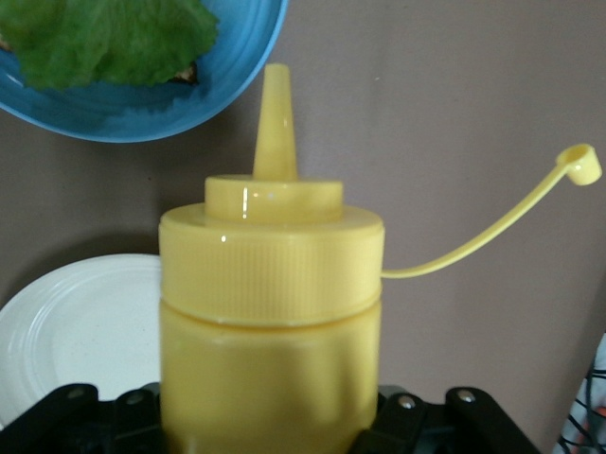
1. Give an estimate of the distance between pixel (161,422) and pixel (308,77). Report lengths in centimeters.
21.9cm
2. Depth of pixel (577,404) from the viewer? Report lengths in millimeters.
432mm
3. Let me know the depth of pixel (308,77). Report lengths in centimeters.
24.6cm
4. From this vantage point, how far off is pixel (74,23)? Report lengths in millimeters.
184mm
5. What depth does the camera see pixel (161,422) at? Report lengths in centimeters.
9.5cm
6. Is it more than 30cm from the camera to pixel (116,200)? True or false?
false
